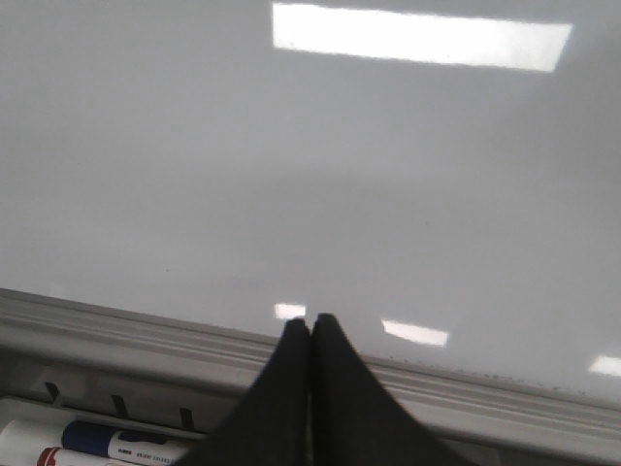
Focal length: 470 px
Which object has the greater depth, the rail near (127,325) or point (386,421)? the rail near (127,325)
At what distance from the camera does point (32,14) appear? 22.2 cm
Work out how far point (356,194) is from the camera's viewpoint. 22.2 cm
Point (219,360) — depth? 24.1 cm
